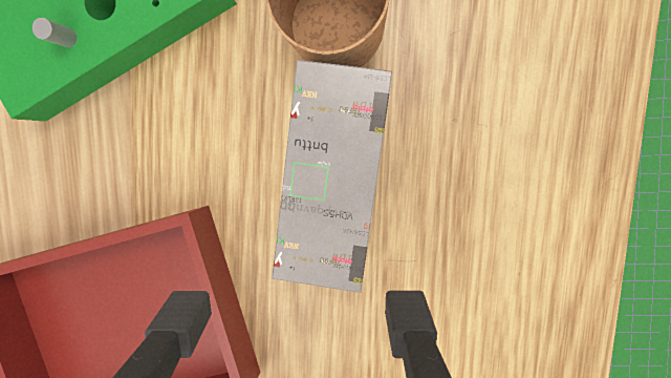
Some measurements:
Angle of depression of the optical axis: 82°
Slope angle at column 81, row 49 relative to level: 0°
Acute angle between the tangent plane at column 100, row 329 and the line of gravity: 90°
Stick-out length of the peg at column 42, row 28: 0.9 in
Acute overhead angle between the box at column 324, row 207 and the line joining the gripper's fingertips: 82°
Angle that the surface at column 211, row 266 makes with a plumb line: 1°
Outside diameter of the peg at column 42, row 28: 0.5 in
